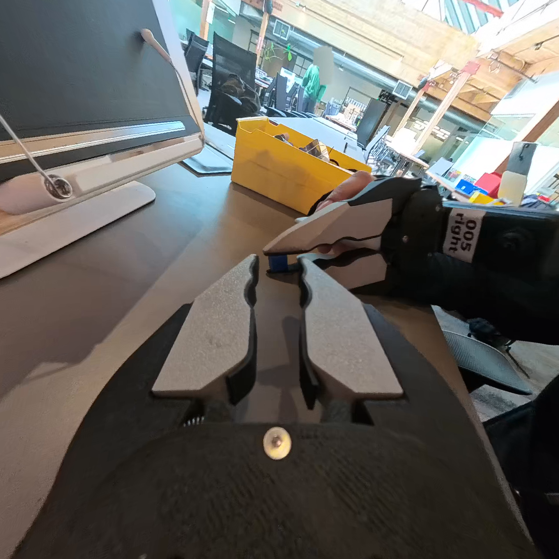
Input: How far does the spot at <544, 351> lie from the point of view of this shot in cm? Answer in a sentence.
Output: The depth is 219 cm.
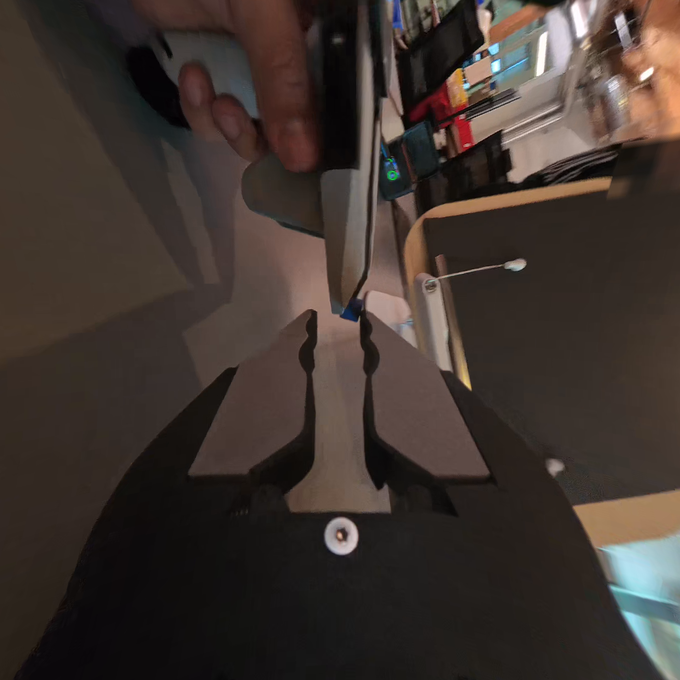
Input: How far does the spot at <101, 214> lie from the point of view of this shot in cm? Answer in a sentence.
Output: The depth is 13 cm.
